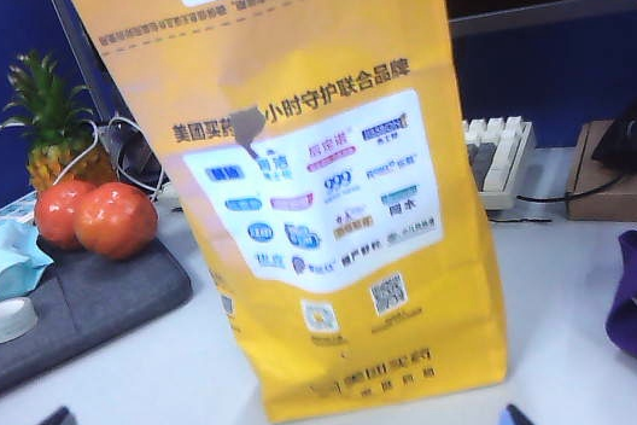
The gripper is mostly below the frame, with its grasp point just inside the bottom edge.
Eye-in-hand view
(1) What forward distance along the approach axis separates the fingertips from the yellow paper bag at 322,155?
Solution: Approx. 15.9 centimeters.
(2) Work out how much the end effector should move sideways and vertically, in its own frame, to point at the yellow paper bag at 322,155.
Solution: Left by 0.2 centimeters / down by 2.9 centimeters.
